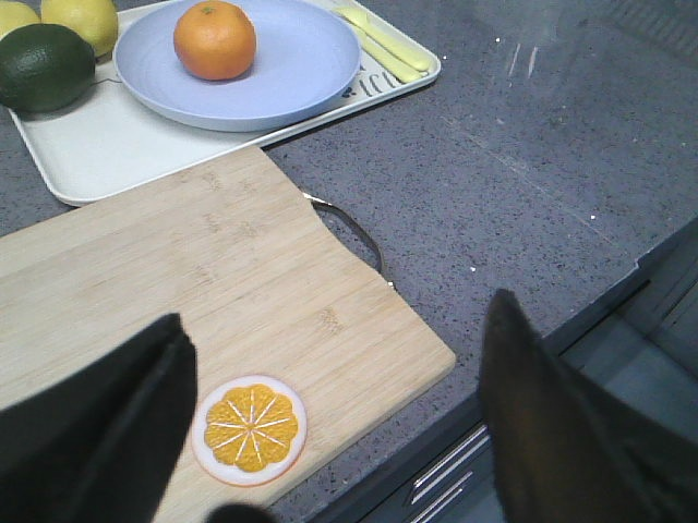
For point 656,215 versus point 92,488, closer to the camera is point 92,488.
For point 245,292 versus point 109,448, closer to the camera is point 109,448.
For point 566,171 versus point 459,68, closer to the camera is point 566,171.
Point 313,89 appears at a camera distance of 51.5 centimeters.
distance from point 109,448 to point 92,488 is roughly 0.6 centimeters
